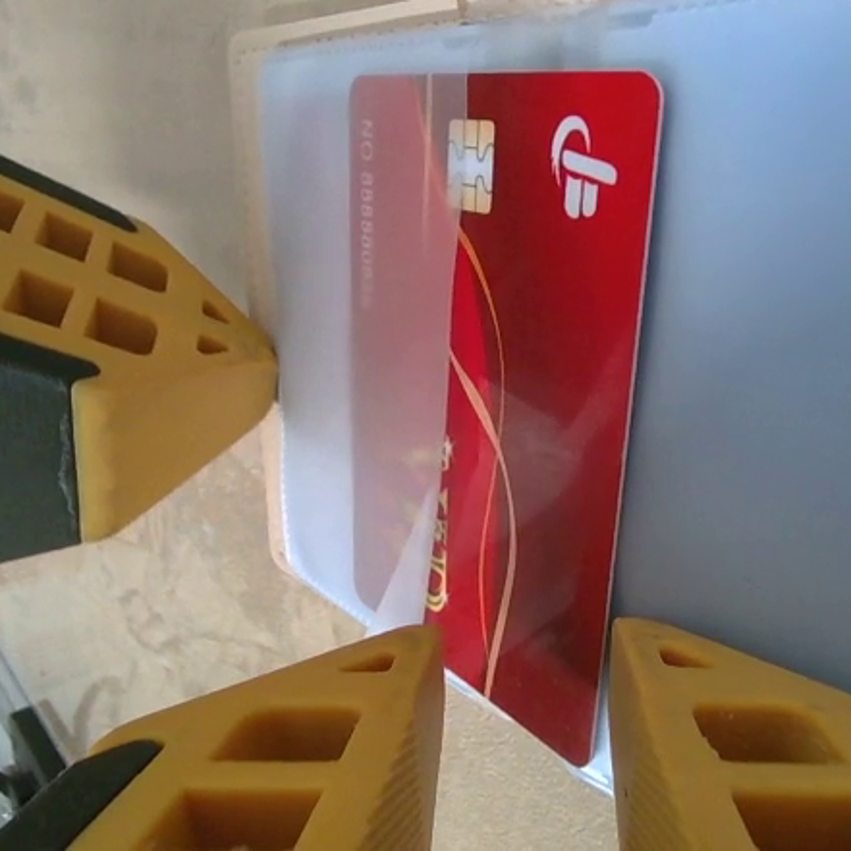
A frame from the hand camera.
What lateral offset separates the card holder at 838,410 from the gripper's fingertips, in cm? The off-center distance of the card holder at 838,410 from the gripper centerline is 3.0 cm right.
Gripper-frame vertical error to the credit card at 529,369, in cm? The up/down offset of the credit card at 529,369 from the tool axis, in gripper coordinates, is 3.2 cm up.
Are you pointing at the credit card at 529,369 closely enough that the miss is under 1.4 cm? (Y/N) N
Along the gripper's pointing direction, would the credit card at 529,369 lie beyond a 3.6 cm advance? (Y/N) N
